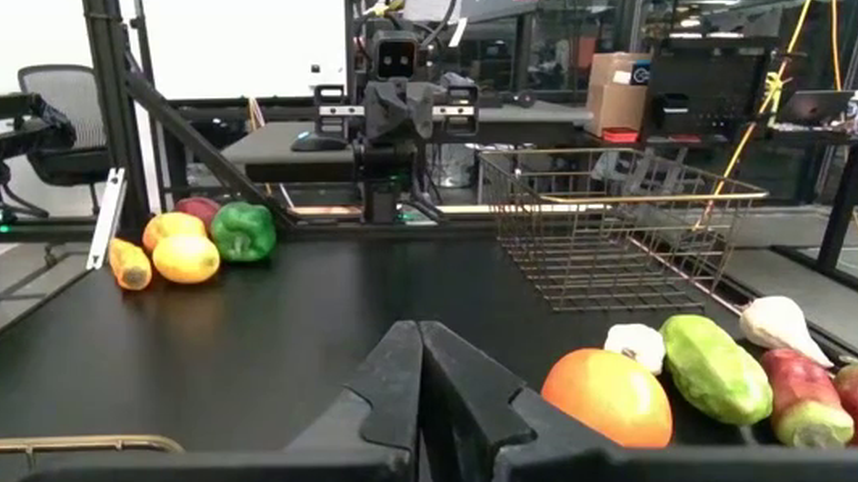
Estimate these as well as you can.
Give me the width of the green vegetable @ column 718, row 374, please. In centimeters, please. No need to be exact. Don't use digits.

Five centimetres.

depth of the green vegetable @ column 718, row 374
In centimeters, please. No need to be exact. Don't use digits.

Thirty-five centimetres.

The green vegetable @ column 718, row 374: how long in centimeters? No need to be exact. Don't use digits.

Ten centimetres.

